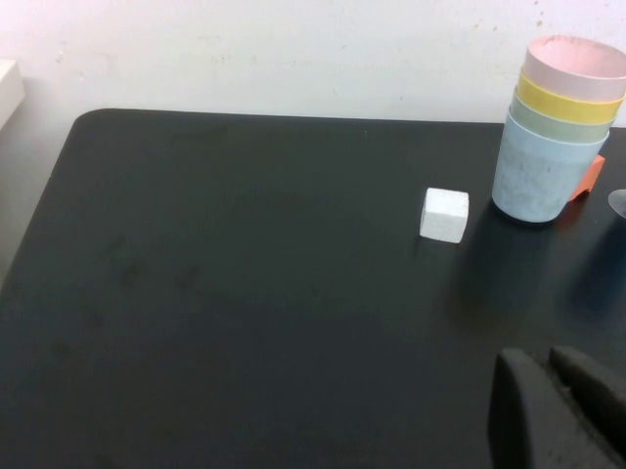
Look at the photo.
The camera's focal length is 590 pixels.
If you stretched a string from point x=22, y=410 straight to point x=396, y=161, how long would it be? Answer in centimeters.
About 38.5 centimeters.
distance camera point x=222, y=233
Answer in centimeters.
About 47.0 centimeters.
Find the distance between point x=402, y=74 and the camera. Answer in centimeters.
About 62.0 centimeters.
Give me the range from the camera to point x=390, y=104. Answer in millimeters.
About 642 millimeters.
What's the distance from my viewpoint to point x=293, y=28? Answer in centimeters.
About 57.7 centimeters.
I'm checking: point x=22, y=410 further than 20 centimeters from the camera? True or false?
True.
